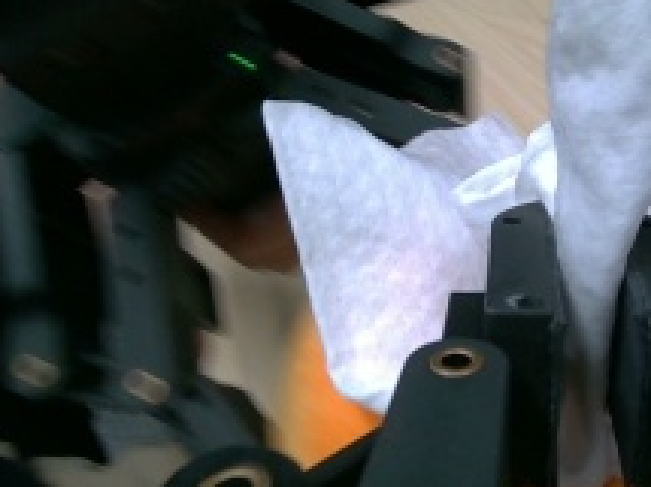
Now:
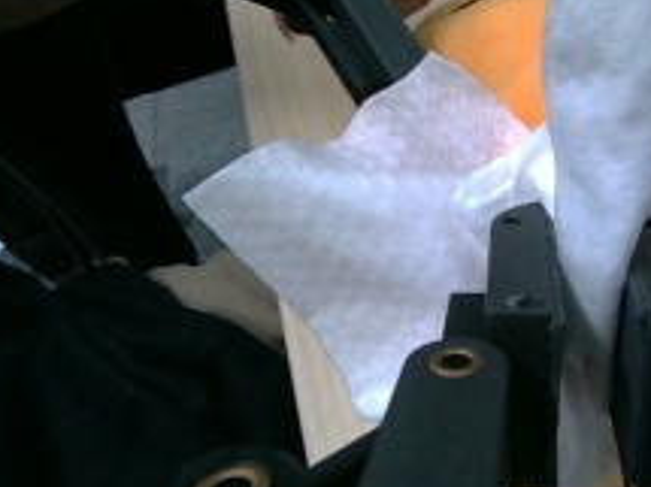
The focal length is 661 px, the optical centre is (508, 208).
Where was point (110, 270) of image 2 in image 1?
out of view
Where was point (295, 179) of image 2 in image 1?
moved
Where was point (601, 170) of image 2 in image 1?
moved
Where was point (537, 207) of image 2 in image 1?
moved
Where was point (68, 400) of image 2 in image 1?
out of view
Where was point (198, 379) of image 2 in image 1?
out of view
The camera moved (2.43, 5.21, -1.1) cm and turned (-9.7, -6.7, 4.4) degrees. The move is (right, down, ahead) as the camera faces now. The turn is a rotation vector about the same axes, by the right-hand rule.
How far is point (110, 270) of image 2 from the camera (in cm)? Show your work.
Match in image 1: out of view, so can't triangulate
Depth by eye: about 36.2 cm
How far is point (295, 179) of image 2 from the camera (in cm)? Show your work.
Match in image 1: it moved, so can't triangulate
Depth by eye: about 11.3 cm
